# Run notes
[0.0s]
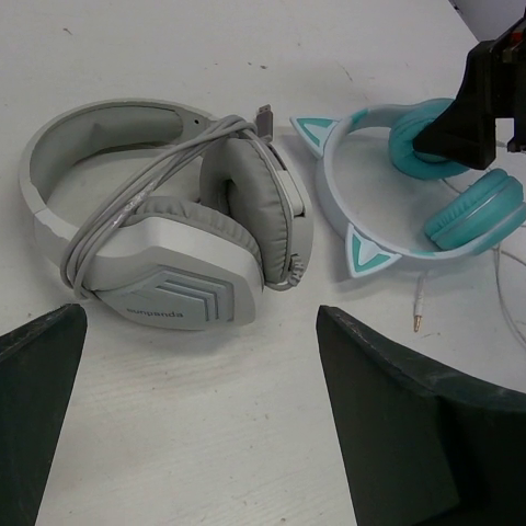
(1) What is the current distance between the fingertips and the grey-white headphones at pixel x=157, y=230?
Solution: 4 inches from the fingertips.
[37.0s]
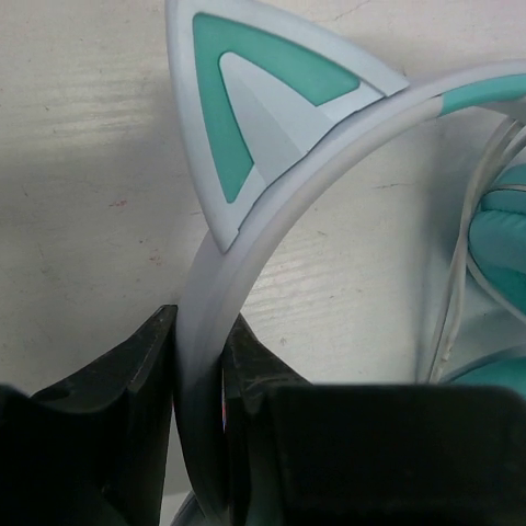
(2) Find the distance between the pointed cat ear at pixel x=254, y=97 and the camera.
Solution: Close to 3 inches.
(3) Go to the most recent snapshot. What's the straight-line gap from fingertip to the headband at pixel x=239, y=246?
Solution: My estimate: 3 inches.
